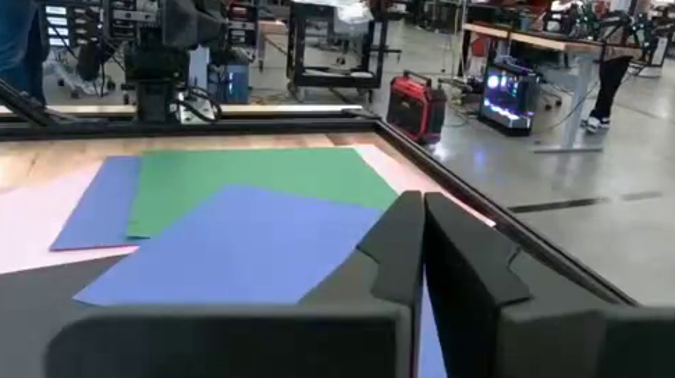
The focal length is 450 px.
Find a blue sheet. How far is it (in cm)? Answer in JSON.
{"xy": [95, 228], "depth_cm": 44.0}
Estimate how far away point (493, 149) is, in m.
3.494
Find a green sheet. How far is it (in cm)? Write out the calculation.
Position in the image: (323, 173)
Opposite edges: (136, 196), (371, 168)
Size in the image = sqrt((371 - 136)^2 + (196 - 168)^2) = 237 px
True size ≈ 29.9 cm
Depth = focal length * true size / size in the image = 450 * 29.9 / 237 = 56.8 cm
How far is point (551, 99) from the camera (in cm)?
433.7
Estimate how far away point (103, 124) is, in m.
0.679
